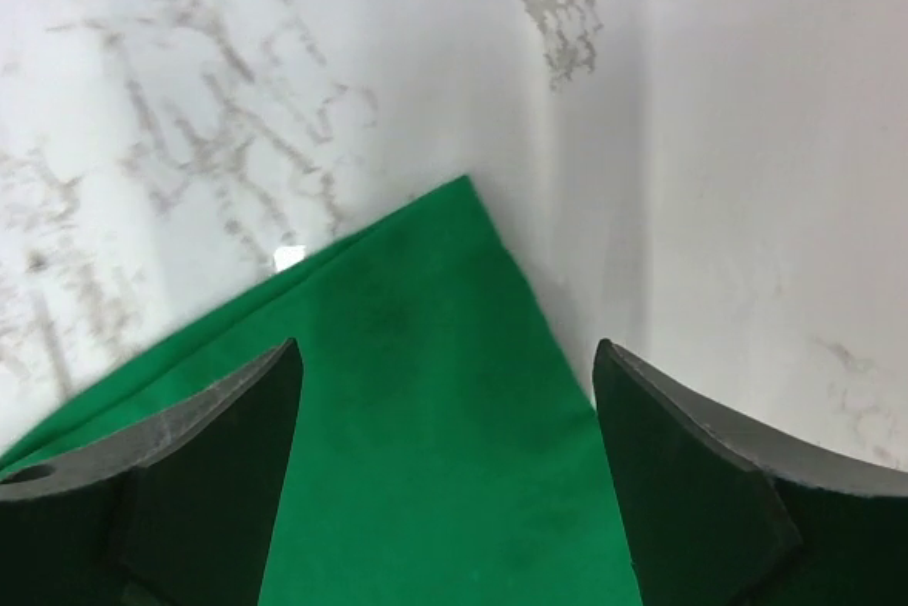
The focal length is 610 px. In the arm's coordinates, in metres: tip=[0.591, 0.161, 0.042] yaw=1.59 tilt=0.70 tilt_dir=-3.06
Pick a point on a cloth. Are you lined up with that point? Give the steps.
Cloth: at (447, 514)
Spot straight below the gripper: (449, 341)
Error right in the image ~ 0.000 m
Error up in the image ~ -0.053 m
Image right, in the arm's axes = (cos(yaw), sin(yaw)) = (cos(1.59), sin(1.59)) = (-0.019, 1.000)
Image up, in the arm's axes = (-sin(yaw), cos(yaw)) = (-1.000, -0.019)
Move = error right * image right + error up * image up = 0.000 * (-0.019, 1.000) + (-0.053) * (-1.000, -0.019) = (0.053, 0.001) m
Target = tip + move = (0.591, 0.161) + (0.053, 0.001) = (0.644, 0.162) m
Length of the move = sqrt(0.053**2 + 0.001**2) = 0.053 m
Lined up (within 0.02 m)? 0.053 >= 0.02, so no
